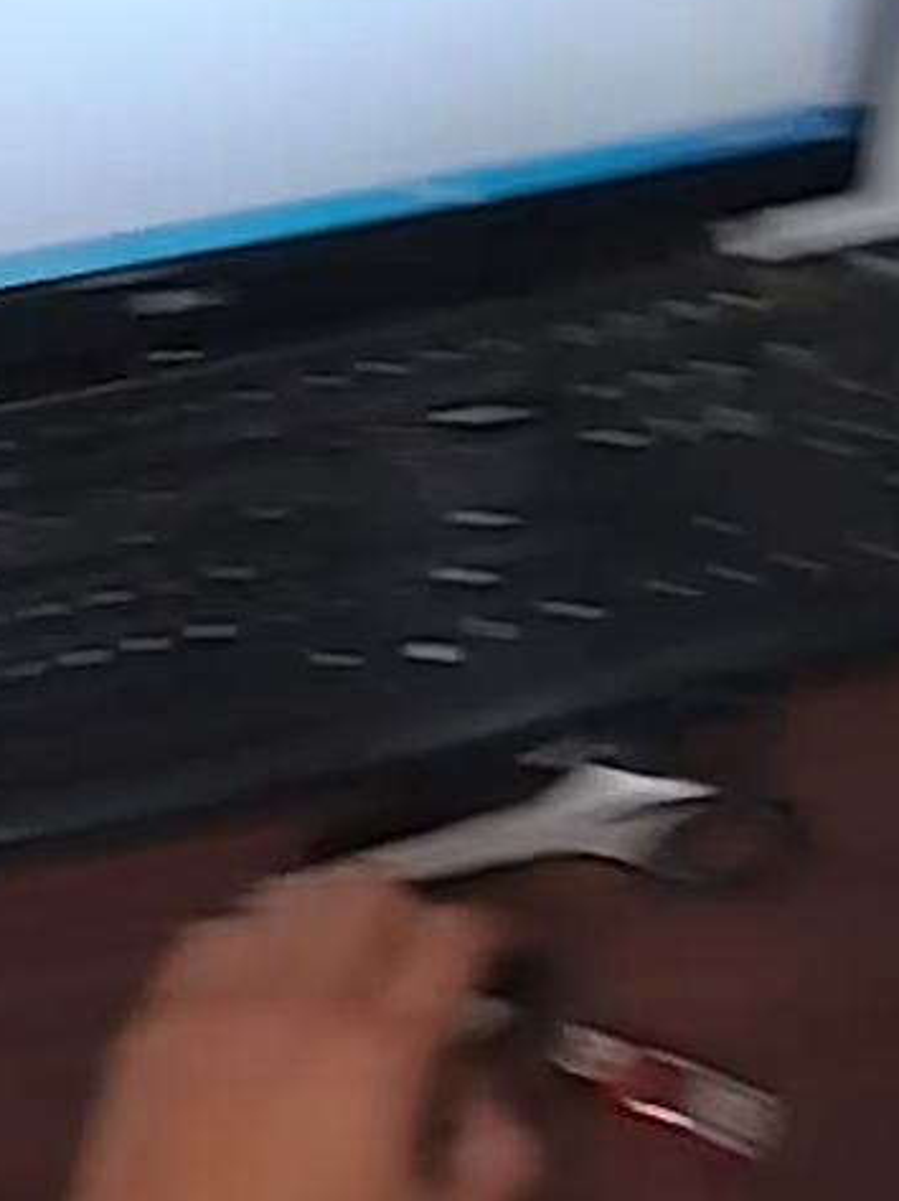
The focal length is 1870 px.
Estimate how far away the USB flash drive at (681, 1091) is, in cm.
47.3
